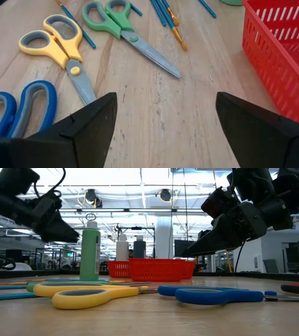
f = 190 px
the red basket at x=293, y=48 lateral displacement from the fingertips (cm) ... right: 15.9
gripper advance needed to reach the red basket at x=293, y=48 (cm) ... 11.8
